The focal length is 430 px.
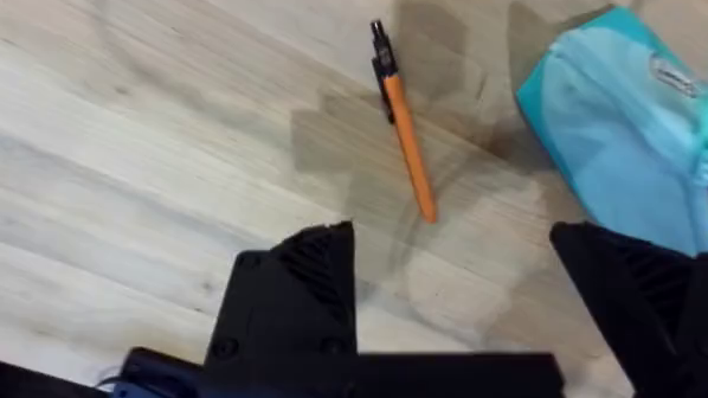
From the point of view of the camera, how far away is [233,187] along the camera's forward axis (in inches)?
12.14

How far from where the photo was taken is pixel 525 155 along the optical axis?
11.95 inches

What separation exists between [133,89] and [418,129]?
187 mm

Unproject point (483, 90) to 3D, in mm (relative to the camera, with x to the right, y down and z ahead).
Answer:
(85, -71, 283)

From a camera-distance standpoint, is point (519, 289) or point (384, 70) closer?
point (384, 70)

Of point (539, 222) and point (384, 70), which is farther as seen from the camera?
point (539, 222)

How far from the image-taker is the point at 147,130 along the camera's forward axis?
288 mm

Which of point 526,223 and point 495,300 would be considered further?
point 495,300

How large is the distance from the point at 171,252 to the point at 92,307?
0.294ft

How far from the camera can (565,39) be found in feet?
0.790

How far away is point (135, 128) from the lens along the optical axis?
288 mm

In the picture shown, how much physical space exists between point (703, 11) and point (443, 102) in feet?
0.544

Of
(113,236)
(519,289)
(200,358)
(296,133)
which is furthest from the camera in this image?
(200,358)

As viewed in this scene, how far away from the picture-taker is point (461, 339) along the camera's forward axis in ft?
1.246

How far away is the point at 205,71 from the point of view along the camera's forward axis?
27.3cm

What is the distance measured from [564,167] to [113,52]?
0.974 ft

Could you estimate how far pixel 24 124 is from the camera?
0.934 ft

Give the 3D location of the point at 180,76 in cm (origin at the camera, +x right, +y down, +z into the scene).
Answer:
(-11.0, -7.7, 27.4)

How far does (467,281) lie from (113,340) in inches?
11.97

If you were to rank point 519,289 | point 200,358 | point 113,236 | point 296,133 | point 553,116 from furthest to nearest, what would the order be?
point 200,358, point 519,289, point 113,236, point 296,133, point 553,116

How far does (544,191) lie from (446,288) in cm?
10.8

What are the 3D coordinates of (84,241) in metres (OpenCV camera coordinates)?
(-0.202, 0.032, 0.324)

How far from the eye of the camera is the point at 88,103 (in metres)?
0.280
